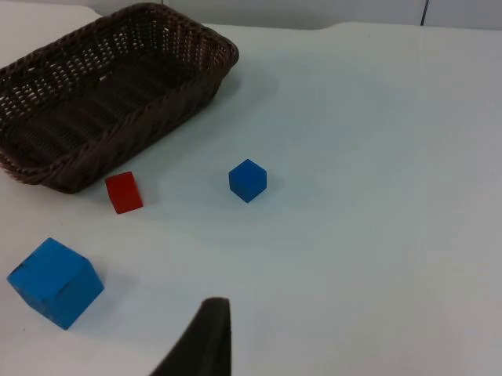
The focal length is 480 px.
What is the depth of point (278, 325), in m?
0.414
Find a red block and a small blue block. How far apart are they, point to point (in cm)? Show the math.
Red block: pixel (124, 192), depth: about 48.7 cm
Small blue block: pixel (249, 180), depth: about 48.9 cm
Gap across the image: about 12.7 cm
Depth gap = 48.9 - 48.7 = 0.2 cm
Straight-line distance = sqrt(gap across the image^2 + depth gap^2) = sqrt(12.7^2 + 0.2^2) = 12.7 cm
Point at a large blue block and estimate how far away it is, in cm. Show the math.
Location: (55, 283)
Edges: (28, 256), (86, 308)
Size in pixels = sqrt((86 - 28)^2 + (308 - 256)^2) = 78 px
Physical size: about 6.7 cm
Distance from the camera = focal length * physical size / size in pixels = 480 * 6.7 / 78 = 41.2 cm
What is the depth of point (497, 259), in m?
0.444
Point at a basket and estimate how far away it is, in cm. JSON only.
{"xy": [103, 87], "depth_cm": 63.4}
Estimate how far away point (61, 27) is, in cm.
74.7
